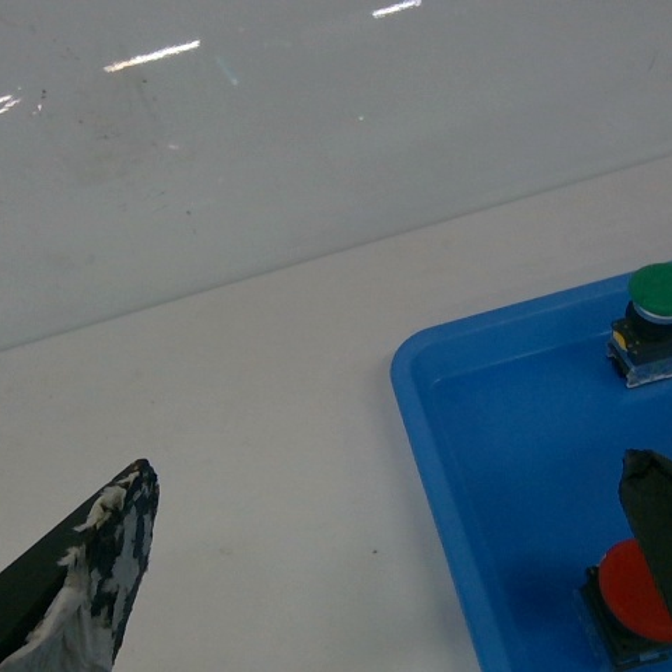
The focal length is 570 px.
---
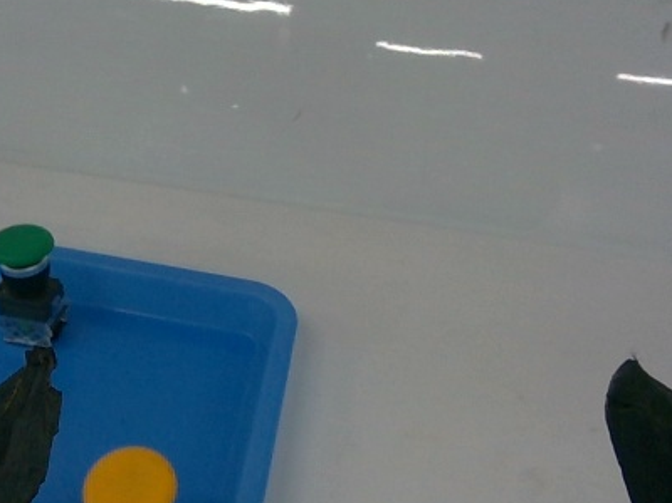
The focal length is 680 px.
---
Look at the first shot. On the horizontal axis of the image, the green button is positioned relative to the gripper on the right.
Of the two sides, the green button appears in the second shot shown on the left.
